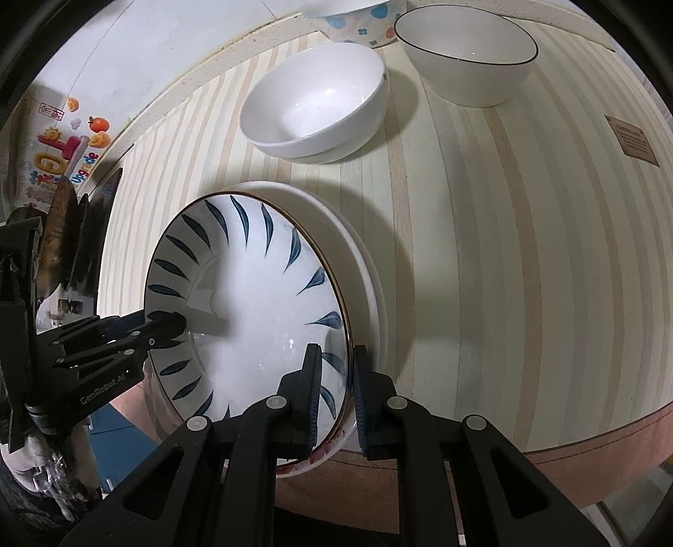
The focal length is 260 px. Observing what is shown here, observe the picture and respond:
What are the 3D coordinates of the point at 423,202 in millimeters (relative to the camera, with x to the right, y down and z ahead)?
(57, -54, 156)

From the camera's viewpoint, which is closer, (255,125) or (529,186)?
(529,186)

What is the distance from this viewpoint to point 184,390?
0.561 feet

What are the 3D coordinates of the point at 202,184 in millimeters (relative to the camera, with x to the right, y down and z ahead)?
(-151, -115, 253)

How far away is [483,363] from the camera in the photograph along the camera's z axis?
13.2cm

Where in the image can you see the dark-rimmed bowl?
(467, 55)

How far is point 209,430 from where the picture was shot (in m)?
0.061

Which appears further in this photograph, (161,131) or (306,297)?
(161,131)

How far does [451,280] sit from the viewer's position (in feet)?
0.475

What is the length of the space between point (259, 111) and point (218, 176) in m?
0.088

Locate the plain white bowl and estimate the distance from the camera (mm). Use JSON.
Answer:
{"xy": [316, 105], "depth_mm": 200}

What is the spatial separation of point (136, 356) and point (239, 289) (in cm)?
9.4

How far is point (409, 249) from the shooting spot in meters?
0.155

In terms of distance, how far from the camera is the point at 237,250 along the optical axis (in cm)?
17.9

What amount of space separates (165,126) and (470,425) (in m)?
0.566

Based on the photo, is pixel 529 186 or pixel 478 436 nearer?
pixel 478 436

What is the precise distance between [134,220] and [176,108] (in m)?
0.233

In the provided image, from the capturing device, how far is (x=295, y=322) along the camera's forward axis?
0.165m

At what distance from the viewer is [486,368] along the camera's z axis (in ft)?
0.429
